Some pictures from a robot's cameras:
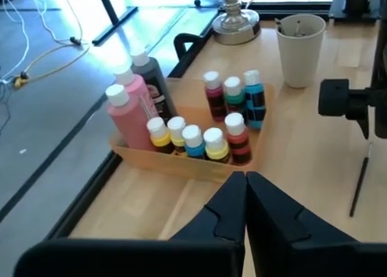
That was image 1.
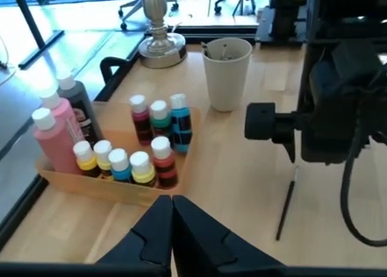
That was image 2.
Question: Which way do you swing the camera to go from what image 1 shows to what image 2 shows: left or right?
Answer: right

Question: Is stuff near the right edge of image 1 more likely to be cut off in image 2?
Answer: no

